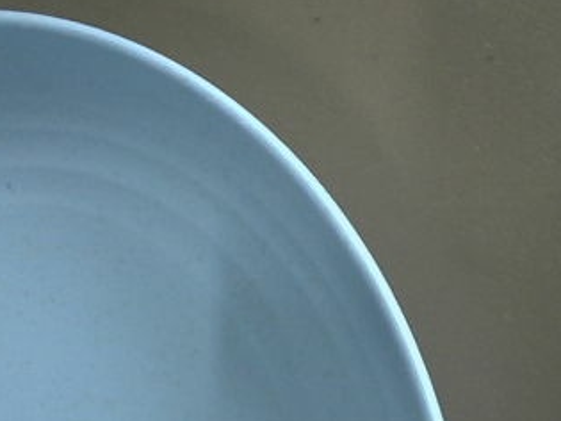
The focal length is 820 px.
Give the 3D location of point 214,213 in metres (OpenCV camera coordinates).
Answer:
(-0.014, 0.000, 0.188)

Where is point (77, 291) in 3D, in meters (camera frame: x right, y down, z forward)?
(-0.047, 0.019, 0.203)

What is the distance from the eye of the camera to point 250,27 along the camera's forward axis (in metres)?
0.197

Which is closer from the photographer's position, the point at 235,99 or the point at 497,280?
the point at 497,280

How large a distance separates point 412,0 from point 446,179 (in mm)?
42

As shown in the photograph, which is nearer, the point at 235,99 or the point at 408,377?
the point at 408,377

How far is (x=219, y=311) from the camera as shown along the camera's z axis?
0.191m

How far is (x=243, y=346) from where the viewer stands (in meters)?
0.189

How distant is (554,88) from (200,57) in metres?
0.085

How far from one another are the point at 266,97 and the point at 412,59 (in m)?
0.036

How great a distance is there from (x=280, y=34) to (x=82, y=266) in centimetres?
7.1

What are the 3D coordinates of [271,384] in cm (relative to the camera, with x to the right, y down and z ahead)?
(-0.2, 3.8, 18.5)

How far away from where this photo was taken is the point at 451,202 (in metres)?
0.180

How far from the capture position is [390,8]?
0.185m

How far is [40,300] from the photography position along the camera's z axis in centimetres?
20.6

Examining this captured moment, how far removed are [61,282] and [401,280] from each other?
81 mm

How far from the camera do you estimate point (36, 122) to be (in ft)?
0.647

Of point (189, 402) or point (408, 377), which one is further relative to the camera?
point (189, 402)

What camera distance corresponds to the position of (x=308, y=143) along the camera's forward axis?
19.2 centimetres

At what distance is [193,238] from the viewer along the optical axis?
0.191 metres
